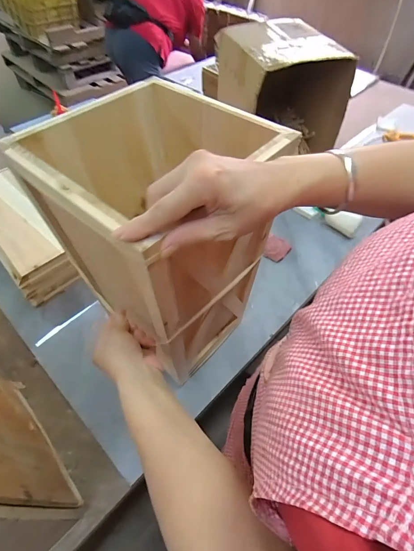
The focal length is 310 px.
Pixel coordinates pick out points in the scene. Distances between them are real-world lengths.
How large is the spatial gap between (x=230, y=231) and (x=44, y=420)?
58.0 centimetres

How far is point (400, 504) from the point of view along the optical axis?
0.362ft

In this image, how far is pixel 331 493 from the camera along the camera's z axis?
0.438ft

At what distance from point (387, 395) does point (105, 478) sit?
575mm

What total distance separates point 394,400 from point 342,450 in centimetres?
3.3

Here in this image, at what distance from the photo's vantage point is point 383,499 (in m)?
0.116

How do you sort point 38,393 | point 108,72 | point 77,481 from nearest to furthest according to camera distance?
point 77,481 < point 38,393 < point 108,72

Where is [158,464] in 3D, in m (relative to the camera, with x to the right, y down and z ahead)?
(-0.043, 0.172, 0.277)

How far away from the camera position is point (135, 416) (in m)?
0.313

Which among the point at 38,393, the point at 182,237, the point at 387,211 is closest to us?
the point at 182,237

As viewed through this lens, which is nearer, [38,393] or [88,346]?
[38,393]

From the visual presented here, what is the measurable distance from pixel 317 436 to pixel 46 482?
1.557 ft

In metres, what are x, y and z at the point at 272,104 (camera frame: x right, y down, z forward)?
(0.202, -0.522, 0.946)

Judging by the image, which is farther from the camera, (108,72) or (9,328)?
(108,72)

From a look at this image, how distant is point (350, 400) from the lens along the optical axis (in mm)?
153

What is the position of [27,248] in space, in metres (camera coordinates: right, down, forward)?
(-0.416, -0.061, 0.724)

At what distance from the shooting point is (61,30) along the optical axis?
81.42 inches

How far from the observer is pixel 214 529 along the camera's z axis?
0.758 ft

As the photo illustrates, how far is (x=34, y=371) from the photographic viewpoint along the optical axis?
2.232 feet

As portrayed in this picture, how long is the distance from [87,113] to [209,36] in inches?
79.34

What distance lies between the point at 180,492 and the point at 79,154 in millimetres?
419

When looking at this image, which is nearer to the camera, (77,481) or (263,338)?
(77,481)

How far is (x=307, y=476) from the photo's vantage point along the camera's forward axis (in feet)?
0.480
